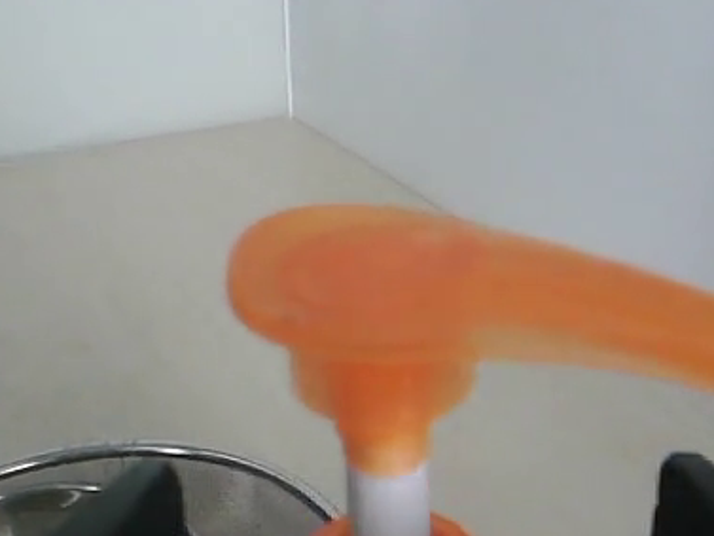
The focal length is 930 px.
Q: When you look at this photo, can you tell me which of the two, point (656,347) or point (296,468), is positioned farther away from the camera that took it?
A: Point (656,347)
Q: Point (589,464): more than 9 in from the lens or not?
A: Yes
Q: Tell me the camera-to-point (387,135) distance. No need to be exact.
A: 36 in
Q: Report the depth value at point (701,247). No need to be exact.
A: 23 in
